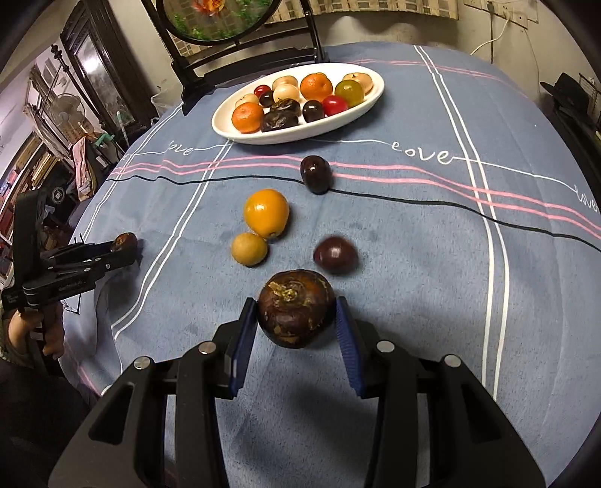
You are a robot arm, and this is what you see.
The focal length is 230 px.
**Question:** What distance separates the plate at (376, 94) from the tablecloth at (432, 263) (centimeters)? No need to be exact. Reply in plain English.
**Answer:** distance from the plate at (376, 94) to the tablecloth at (432, 263) is roughly 21 cm

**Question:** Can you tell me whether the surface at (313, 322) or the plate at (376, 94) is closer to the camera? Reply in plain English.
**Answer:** Between the surface at (313, 322) and the plate at (376, 94), the one that comes first in depth is the surface at (313, 322).

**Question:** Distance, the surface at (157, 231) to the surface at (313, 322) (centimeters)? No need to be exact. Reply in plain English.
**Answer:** The distance separating the surface at (157, 231) and the surface at (313, 322) is roughly 23 cm.

